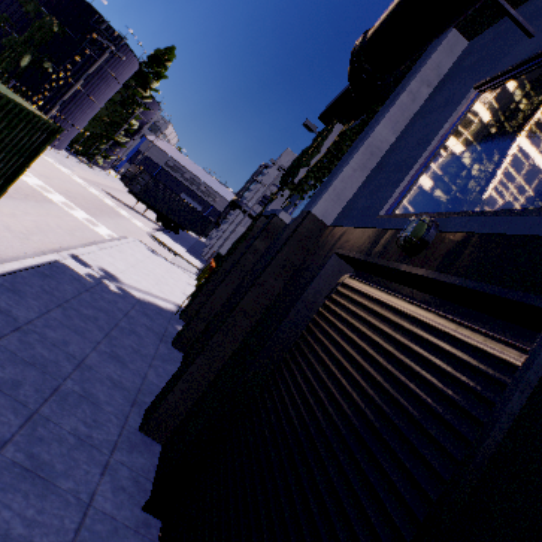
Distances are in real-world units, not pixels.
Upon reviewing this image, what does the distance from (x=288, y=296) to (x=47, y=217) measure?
52.6 ft

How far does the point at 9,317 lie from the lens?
1002cm

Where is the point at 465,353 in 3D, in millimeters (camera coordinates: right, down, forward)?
(1456, 610, 3475)

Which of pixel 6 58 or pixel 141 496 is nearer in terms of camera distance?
pixel 141 496

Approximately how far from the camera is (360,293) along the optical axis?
6195 millimetres

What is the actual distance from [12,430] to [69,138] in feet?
163

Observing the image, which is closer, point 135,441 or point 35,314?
point 135,441

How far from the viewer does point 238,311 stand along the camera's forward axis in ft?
30.3

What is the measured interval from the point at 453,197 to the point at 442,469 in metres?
3.10

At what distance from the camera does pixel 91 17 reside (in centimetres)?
4318

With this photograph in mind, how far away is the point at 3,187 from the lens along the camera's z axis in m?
9.37

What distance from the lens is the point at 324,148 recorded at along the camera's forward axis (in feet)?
62.5

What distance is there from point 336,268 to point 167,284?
17.7 m

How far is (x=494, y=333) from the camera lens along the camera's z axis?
11.1 feet

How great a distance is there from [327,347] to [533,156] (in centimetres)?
329

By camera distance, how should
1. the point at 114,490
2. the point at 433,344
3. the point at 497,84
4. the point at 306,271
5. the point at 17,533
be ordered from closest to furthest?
the point at 433,344, the point at 17,533, the point at 497,84, the point at 114,490, the point at 306,271

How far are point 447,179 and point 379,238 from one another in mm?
1132

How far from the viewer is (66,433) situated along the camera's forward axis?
7830 millimetres

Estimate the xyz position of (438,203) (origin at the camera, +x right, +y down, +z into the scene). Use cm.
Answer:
(199, -80, 538)

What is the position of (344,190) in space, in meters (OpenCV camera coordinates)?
(1.47, -1.60, 9.22)

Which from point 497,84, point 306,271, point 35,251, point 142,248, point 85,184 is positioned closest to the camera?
point 497,84

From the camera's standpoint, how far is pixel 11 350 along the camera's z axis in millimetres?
8969

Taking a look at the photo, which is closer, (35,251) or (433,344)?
(433,344)
